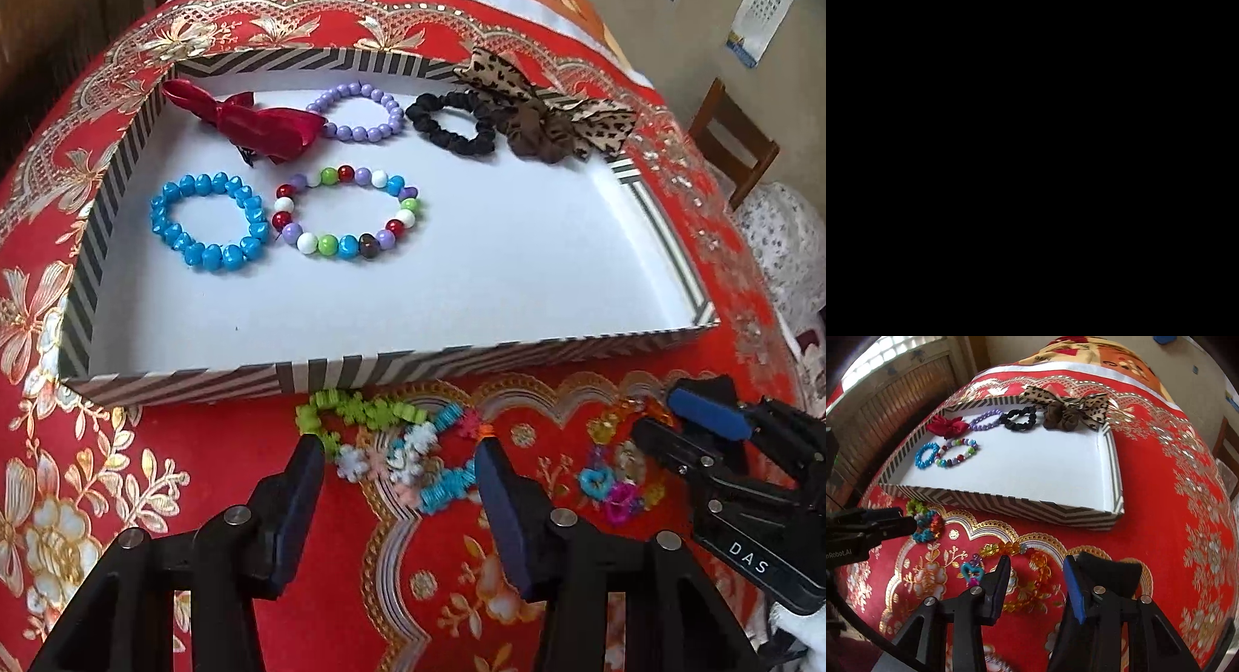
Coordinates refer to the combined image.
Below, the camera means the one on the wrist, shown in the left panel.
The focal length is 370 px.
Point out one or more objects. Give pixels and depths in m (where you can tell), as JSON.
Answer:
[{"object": "red bow", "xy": [258, 118], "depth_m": 0.144}, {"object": "purple bracelet", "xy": [357, 112]}, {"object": "wooden chair", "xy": [743, 127]}, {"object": "white floor", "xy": [464, 301], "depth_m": 0.174}, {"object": "leopard bow scrunchie", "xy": [548, 118], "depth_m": 0.233}, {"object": "blue bracelet", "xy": [210, 221]}]

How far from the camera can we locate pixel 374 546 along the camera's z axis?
0.401ft

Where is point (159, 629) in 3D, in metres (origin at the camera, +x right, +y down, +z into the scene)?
(-0.050, 0.057, 0.044)

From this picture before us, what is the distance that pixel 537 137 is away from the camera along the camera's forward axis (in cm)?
23.2

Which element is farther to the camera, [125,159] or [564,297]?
[564,297]

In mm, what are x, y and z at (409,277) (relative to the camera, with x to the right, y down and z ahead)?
(-2, -27, 171)

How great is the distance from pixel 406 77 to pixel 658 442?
0.28 metres

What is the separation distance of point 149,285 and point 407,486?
0.14 m

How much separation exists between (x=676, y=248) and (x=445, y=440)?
20.7 cm

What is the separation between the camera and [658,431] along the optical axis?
151mm

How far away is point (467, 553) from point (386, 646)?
0.165 feet

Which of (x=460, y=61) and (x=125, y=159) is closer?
(x=125, y=159)

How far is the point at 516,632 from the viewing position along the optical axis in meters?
0.12

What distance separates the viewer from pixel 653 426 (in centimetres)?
15.4

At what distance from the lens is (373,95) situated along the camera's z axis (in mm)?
224

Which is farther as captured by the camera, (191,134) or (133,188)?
(191,134)

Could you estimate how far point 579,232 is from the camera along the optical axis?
0.23m

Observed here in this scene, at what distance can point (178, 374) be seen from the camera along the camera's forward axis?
9.2 cm
